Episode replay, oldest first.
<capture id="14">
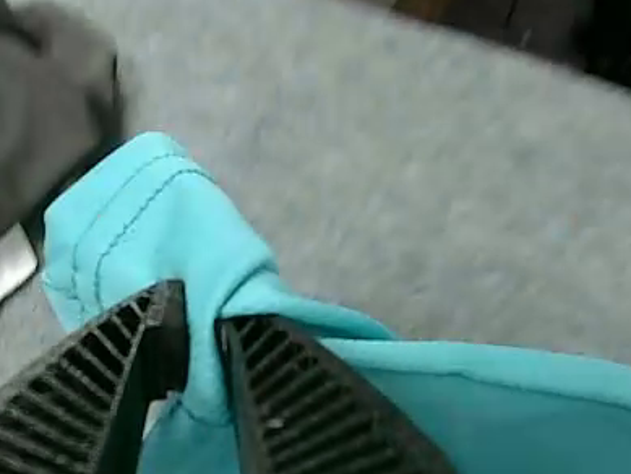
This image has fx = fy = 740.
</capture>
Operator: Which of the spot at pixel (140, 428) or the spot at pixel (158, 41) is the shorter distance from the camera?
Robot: the spot at pixel (140, 428)
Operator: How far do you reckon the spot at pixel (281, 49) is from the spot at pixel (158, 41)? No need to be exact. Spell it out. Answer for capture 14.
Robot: three inches
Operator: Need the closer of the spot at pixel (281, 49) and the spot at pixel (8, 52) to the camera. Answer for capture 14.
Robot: the spot at pixel (8, 52)
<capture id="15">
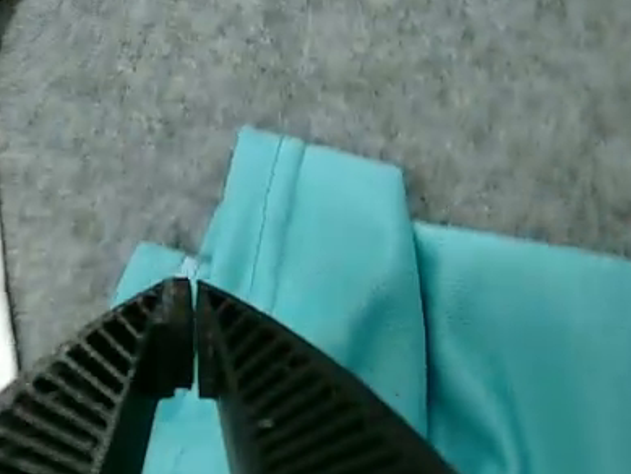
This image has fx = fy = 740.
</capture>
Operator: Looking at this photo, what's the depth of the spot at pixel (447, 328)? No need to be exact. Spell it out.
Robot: eight inches
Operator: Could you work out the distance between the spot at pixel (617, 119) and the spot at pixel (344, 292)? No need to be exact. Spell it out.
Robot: four inches
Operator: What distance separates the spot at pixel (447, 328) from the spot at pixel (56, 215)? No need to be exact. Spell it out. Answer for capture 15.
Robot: five inches
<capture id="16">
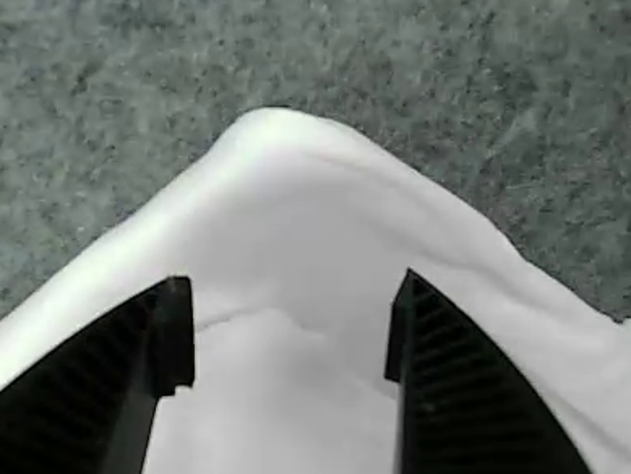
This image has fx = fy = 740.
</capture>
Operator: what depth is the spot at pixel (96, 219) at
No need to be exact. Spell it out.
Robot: six inches
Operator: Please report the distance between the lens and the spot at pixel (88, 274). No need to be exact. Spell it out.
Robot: six inches
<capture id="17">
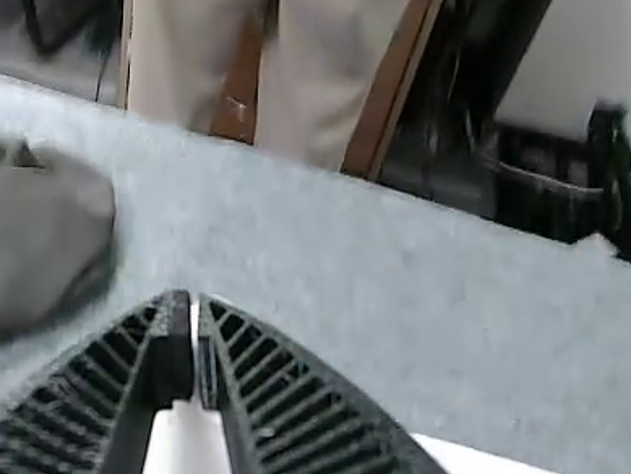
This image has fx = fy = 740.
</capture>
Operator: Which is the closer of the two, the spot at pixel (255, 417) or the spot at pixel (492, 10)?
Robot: the spot at pixel (255, 417)
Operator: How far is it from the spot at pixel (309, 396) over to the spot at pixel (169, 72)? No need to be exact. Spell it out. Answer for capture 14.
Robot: fifteen inches
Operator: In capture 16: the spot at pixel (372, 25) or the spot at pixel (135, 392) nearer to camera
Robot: the spot at pixel (135, 392)
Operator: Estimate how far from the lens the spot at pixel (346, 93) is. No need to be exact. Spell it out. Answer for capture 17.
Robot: thirty-three inches
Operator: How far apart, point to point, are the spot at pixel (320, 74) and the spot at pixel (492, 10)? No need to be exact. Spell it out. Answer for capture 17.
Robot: twenty-seven inches
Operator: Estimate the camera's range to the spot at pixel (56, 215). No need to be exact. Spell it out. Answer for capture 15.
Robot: eight inches
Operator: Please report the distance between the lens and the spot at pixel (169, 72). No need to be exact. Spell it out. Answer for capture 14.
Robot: seventeen inches
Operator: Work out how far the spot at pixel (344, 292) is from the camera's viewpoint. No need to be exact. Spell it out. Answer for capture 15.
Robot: eight inches
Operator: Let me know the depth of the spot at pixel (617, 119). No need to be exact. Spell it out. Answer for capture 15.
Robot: nine inches
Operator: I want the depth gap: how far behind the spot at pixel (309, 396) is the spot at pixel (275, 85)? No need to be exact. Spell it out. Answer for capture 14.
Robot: fourteen inches
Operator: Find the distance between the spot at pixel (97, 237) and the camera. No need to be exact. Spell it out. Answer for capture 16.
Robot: six inches
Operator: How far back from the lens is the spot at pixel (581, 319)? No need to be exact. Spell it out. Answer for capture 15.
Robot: eight inches
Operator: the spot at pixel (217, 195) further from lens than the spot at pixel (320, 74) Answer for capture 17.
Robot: no
